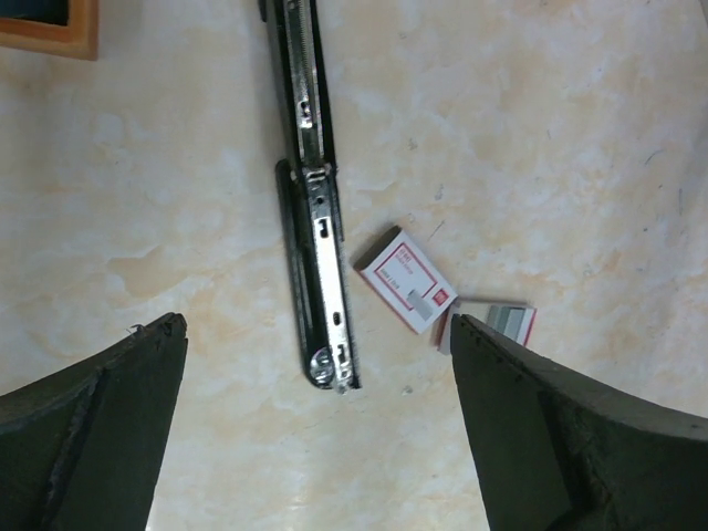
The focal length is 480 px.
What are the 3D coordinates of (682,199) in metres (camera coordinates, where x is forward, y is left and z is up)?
(0.407, -0.266, 0.054)

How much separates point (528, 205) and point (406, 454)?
0.681 ft

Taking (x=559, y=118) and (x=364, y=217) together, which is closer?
(x=364, y=217)

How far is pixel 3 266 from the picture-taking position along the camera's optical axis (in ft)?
0.764

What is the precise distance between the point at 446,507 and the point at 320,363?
0.203 m

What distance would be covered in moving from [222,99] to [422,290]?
171mm

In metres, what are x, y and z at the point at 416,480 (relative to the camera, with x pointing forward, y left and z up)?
(0.386, -0.049, -0.172)

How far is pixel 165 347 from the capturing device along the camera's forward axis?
0.412ft

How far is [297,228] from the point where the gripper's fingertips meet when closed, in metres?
0.132

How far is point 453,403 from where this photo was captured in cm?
37.6

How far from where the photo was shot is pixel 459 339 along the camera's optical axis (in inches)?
5.67

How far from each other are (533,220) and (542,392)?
0.285m

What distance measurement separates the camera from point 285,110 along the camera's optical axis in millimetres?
247

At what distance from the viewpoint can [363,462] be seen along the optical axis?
360 mm

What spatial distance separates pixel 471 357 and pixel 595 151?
0.945 ft

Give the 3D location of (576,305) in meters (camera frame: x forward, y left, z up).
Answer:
(0.396, -0.178, -0.032)

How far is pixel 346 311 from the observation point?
0.286 m

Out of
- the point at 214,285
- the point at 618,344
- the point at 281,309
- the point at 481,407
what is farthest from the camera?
the point at 618,344

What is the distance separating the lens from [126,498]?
0.101m

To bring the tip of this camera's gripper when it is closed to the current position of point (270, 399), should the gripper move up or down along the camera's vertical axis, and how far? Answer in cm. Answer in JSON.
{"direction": "down", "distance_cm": 7.0}

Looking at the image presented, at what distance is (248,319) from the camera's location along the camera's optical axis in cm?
29.3

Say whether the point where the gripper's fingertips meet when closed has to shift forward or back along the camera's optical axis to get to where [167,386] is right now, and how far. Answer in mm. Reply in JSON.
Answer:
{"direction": "back", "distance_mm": 21}

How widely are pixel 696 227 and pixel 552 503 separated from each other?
42.6 centimetres

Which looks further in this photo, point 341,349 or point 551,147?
point 551,147

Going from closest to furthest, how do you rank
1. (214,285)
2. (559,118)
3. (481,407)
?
(481,407) → (214,285) → (559,118)

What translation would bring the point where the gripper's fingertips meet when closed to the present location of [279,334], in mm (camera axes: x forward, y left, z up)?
(155, 37, -25)

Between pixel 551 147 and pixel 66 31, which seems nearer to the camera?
pixel 66 31
